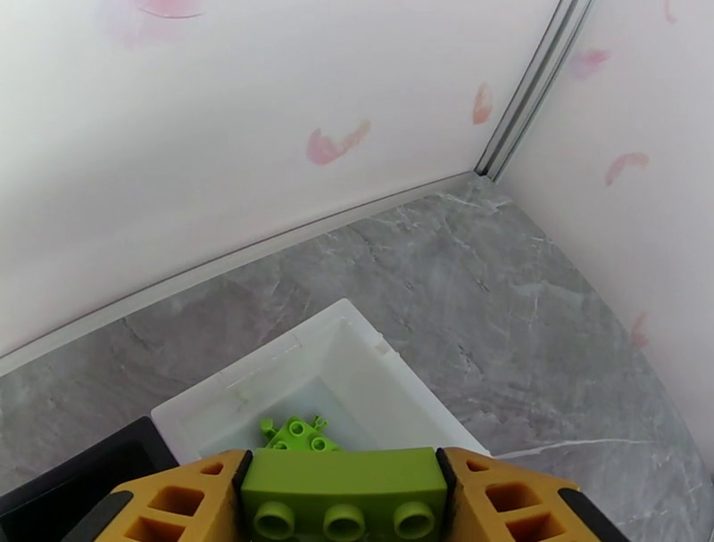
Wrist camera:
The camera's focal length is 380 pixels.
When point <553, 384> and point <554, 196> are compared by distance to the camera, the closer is point <553, 384>.
